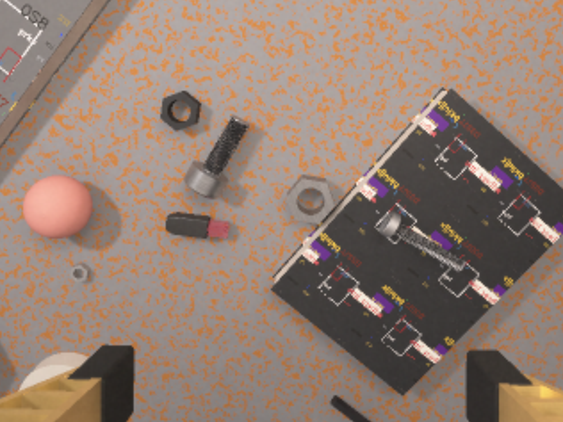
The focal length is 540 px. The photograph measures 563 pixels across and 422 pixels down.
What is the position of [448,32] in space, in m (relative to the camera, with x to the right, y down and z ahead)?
(0.122, -0.131, 0.381)

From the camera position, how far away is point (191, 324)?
45.0 cm

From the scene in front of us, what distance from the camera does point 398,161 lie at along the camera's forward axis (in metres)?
0.382

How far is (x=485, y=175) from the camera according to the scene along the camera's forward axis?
38.1 centimetres

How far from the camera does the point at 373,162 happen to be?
0.409m

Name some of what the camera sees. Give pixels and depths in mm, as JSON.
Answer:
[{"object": "ball", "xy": [57, 207], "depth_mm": 383}, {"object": "bolt", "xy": [419, 241], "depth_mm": 382}, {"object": "book", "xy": [451, 209], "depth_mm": 389}, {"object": "nut", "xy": [305, 212], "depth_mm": 408}, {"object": "plug", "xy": [196, 225], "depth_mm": 414}]

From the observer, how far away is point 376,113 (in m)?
0.399

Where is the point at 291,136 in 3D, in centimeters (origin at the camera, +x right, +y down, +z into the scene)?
(0.8, -5.8, 40.7)

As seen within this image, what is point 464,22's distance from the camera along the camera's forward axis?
0.379 m

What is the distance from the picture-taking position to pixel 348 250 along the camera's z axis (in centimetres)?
40.1

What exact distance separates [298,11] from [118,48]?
136 millimetres

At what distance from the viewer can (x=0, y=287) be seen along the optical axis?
449mm
